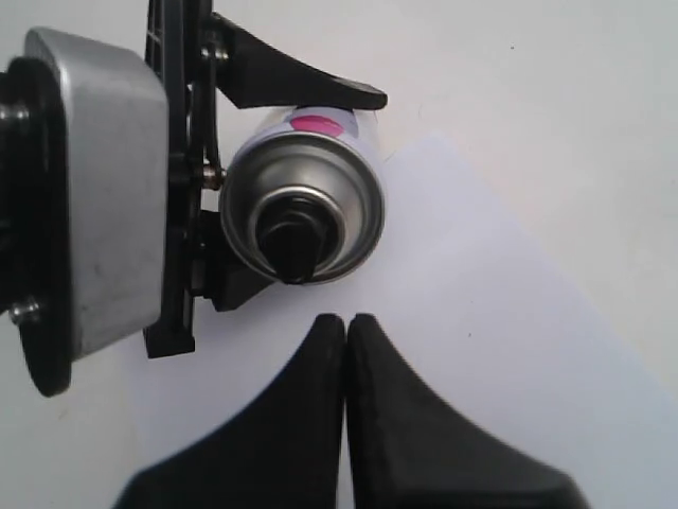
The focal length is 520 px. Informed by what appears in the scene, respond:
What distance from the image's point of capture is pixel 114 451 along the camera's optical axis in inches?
10.97

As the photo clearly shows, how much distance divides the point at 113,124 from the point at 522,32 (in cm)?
29.7

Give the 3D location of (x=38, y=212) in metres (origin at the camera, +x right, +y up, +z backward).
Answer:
(-0.062, 0.004, -0.109)

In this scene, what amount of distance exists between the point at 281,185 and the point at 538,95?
0.674 ft

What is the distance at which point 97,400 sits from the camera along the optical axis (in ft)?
0.977

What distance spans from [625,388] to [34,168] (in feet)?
0.735

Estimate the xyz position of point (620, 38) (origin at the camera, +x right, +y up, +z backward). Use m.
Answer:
(0.164, 0.113, -0.307)

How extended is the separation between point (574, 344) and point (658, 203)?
0.269 ft

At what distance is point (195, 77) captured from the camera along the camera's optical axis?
0.594 ft

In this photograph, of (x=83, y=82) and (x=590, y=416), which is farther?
(x=590, y=416)

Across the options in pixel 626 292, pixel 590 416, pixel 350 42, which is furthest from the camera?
pixel 350 42

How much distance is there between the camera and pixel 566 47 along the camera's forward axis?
316mm

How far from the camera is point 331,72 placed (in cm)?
37.5

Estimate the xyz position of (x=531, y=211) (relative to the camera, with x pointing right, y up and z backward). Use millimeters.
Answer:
(99, 11, -270)

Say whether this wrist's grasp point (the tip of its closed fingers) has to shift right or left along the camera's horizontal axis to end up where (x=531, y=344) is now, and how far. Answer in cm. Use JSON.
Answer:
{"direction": "right", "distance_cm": 8.6}

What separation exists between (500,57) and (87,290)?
0.292m

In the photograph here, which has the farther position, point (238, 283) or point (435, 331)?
point (435, 331)

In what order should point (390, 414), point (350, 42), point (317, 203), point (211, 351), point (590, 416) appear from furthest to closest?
point (350, 42) → point (211, 351) → point (590, 416) → point (317, 203) → point (390, 414)

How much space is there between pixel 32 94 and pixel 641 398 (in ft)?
0.762

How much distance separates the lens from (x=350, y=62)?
0.373 m

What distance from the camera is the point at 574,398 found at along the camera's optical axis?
0.220 meters

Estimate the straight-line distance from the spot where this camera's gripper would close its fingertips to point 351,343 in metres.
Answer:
0.023

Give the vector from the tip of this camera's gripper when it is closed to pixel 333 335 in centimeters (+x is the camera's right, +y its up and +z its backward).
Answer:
(-0.3, 1.3, 1.7)

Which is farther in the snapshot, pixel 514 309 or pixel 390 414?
pixel 514 309

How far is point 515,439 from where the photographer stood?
220mm

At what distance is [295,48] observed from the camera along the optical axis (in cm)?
40.2

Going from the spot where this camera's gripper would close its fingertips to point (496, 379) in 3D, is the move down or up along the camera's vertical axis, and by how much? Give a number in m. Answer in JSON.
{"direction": "down", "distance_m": 0.032}
